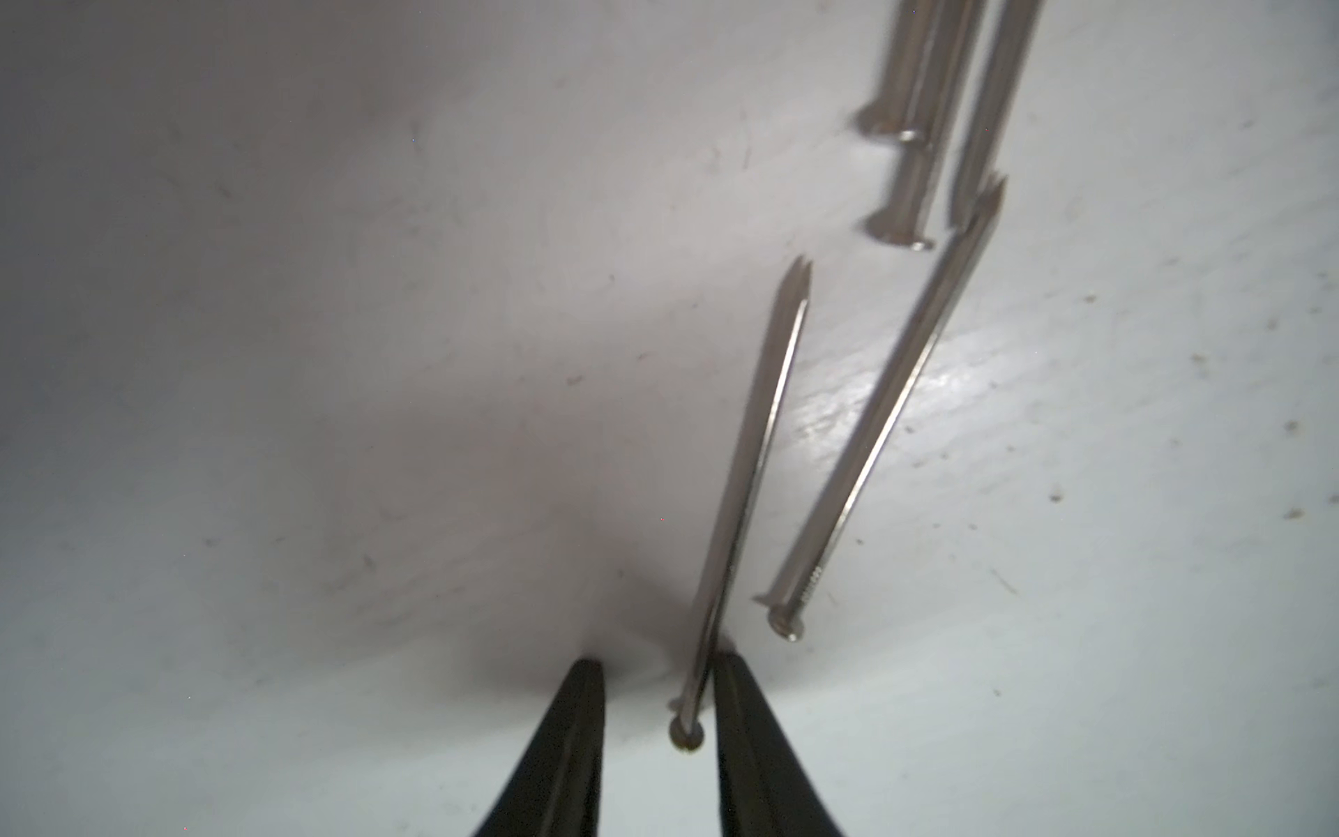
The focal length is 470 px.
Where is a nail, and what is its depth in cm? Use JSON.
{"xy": [820, 533], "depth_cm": 7.3}
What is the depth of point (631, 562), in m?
0.075
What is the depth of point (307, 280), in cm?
6.1
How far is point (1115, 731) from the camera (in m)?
0.088
